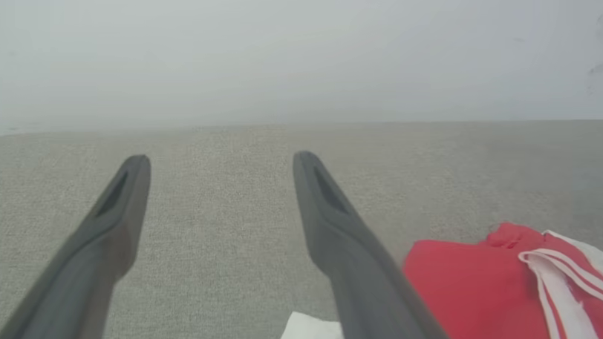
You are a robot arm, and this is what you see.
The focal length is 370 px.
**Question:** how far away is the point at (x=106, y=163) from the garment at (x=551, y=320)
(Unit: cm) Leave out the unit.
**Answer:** 37.8

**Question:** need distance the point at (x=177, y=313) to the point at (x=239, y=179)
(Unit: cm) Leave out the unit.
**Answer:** 15.0

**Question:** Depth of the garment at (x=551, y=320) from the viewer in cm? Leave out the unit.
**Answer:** 22.6

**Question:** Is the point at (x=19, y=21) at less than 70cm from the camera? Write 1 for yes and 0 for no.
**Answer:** 1

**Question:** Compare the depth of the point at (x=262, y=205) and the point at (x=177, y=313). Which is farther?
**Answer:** point at (x=262, y=205)

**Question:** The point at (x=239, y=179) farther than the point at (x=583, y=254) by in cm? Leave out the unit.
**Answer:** 8.3

